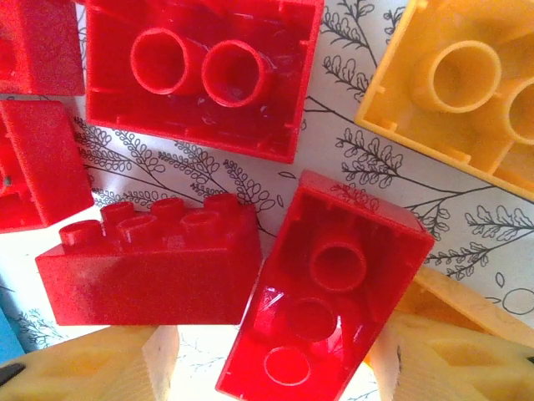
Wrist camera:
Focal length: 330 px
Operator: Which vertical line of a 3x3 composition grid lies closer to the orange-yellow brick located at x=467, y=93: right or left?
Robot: Right.
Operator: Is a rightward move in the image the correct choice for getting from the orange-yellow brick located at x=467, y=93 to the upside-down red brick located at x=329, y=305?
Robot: No.
